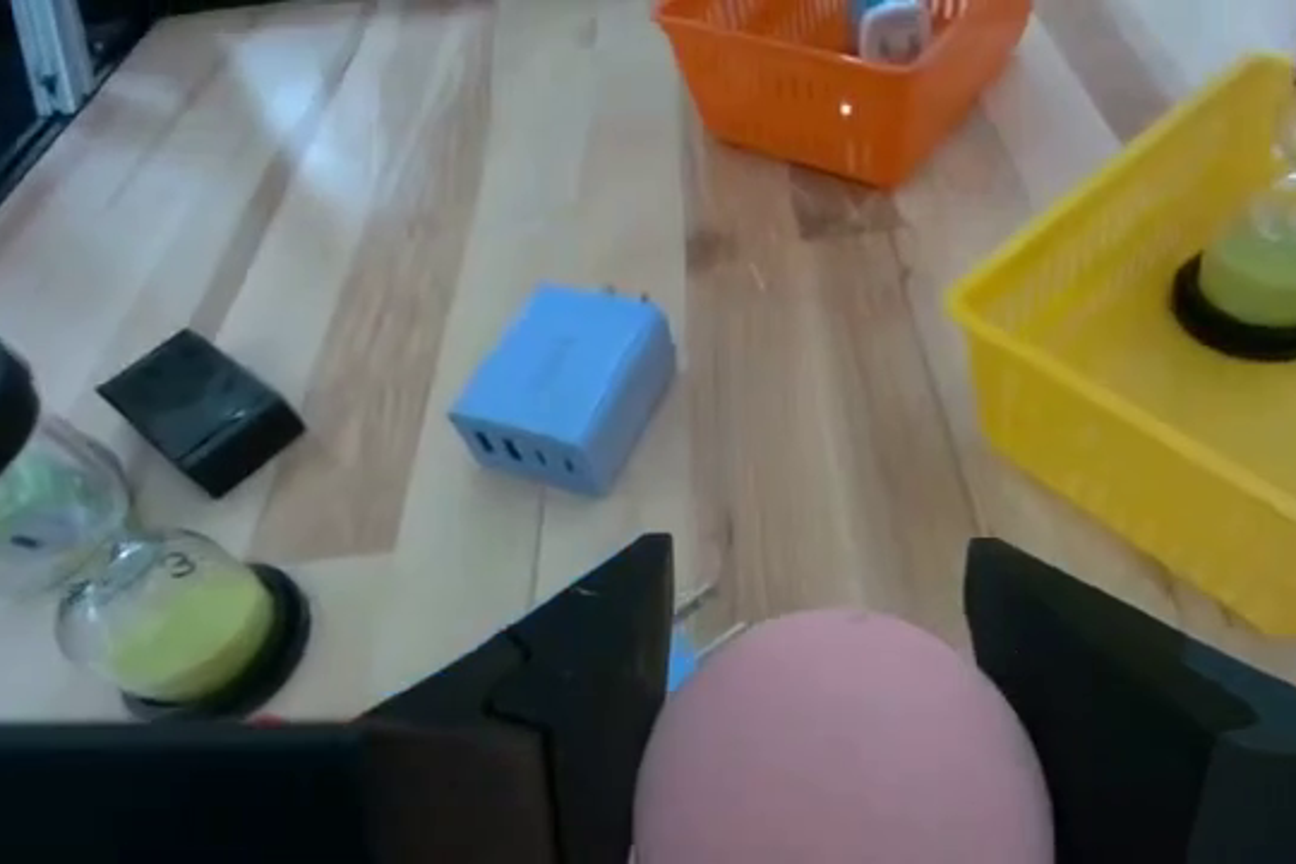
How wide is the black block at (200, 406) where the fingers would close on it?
34 mm
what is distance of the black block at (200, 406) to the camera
243 mm
